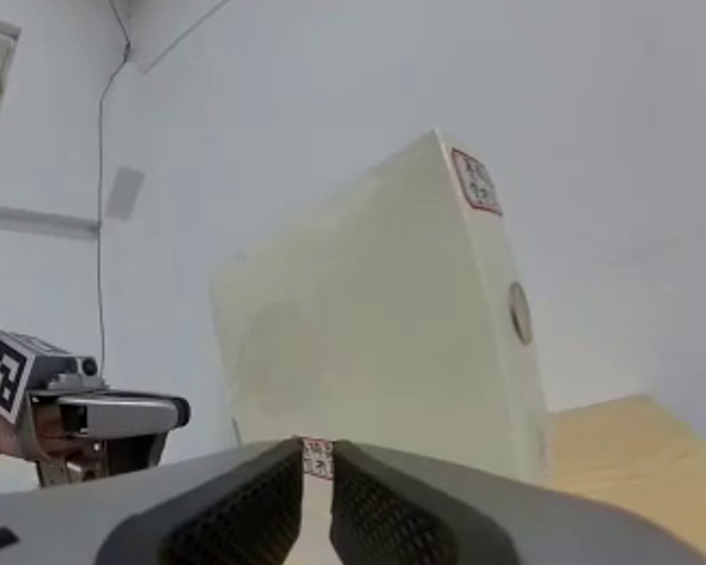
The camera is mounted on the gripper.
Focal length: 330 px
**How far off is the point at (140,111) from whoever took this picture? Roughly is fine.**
93cm.

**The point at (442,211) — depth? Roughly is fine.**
14cm.

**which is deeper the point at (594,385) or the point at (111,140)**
The point at (111,140).

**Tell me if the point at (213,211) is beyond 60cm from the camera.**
Yes.

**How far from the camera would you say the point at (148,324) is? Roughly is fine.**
90cm.

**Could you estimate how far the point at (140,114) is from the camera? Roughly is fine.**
93cm.

